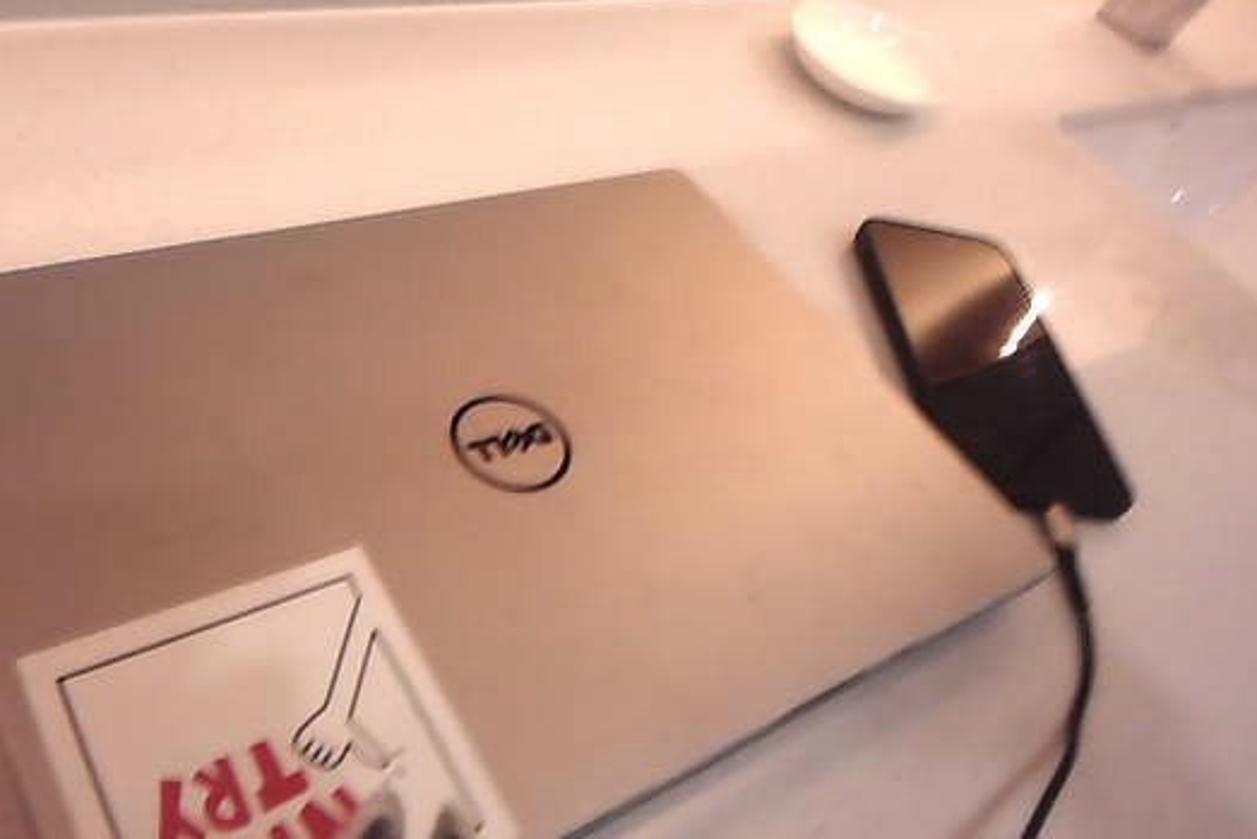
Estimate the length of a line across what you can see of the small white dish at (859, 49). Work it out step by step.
Actual size ≈ 9.4 cm
Opposite edges: (794, 31), (942, 86)
Size in the image = √((942 − 794)² + (86 − 31)²) = 158 px
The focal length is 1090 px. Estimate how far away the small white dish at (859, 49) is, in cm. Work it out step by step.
Depth = focal length × actual size / size in the image = 1090 × 9.4 / 158 = 64.8 cm
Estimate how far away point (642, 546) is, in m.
0.33
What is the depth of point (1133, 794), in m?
0.34
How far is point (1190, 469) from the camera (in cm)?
47.0
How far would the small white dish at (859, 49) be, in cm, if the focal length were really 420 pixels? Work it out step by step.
Depth = focal length × actual size / size in the image = 420 × 9.4 / 158 = 25.0 cm
